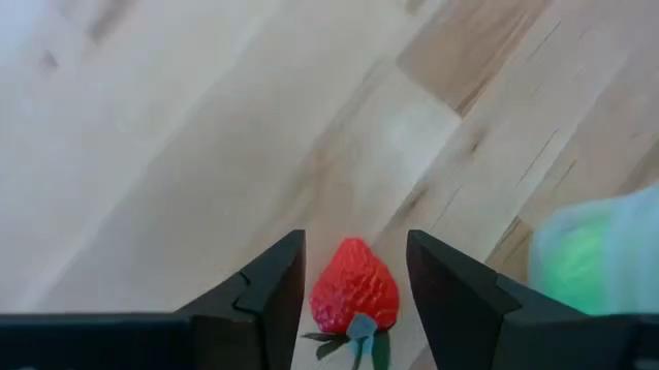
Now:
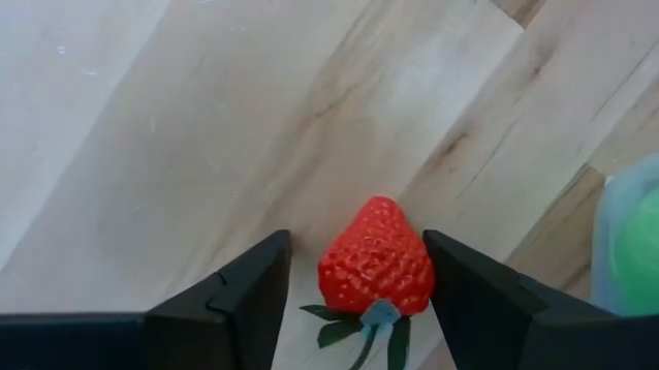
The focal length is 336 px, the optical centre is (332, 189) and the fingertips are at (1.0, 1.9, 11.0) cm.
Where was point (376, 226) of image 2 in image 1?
[348, 261]
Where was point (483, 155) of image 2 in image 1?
[439, 209]
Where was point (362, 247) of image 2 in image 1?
[340, 278]
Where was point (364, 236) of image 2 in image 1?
[340, 269]
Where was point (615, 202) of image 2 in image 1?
[542, 244]
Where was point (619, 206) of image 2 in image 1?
[546, 248]
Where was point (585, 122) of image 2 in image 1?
[512, 186]
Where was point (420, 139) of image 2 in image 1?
[390, 196]
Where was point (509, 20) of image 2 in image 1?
[452, 112]
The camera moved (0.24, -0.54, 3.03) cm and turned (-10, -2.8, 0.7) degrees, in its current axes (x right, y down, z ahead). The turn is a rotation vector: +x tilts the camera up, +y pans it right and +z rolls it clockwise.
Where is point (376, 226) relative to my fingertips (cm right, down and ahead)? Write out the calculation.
Match in image 1: (348, 261)
Lens distortion: small
With the camera's turn undone = (348, 261) rotated by (10, 2.8, -0.7) degrees = (365, 201)
Parallax in y = 201 - 226 = -25 px
Pixels from centre = 201 - 189 = 12 px
Depth = (focal length * move down - pixels from centre * move ahead) / parallax = (336 * (-0.54) - 12 * 3.03) / (-25) = (-181.44 - 36.36) / (-25) = -217.8 / (-25) = 8.7 cm
Right of the camera = (x - centre x) * depth / focal length = (376 - 332) * 8.7 / 336 = 1.1 cm
Down from the camera = (y - centre y) * depth / focal length = (226 - 189) * 8.7 / 336 = 1.0 cm
From the fingertips = (right, down, depth) - fingertips = (1.1, 1.0, 8.7) - (1.0, 1.9, 11.0) = (0.1, -0.9, -2.3) cm
Is that point where the fingertips would close? maybe
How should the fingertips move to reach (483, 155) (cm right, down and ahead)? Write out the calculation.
Match in image 1: (439, 209)
Lens distortion: small
With the camera's turn undone = (439, 209) rotated by (10, 2.8, -0.7) degrees = (458, 149)
Parallax in x = 458 - 483 = -25 px
Pixels from centre = 458 - 332 = 126 px
Depth = (focal length * move right - pixels from centre * move ahead) / parallax = (336 * 0.24 - 126 * 3.03) / (-25) = (80.64 - 381.78) / (-25) = -301.14 / (-25) = 12.0 cm
Right of the camera = (x - centre x) * depth / focal length = (483 - 332) * 12.0 / 336 = 5.4 cm
Down from the camera = (y - centre y) * depth / focal length = (155 - 189) * 12.0 / 336 = -1.2 cm
From the fingertips = (right, down, depth) - fingertips = (5.4, -1.2, 12.0) - (1.0, 1.9, 11.0) = (4.4, -3.1, 1.0) cm
Is that point where the fingertips would close? no
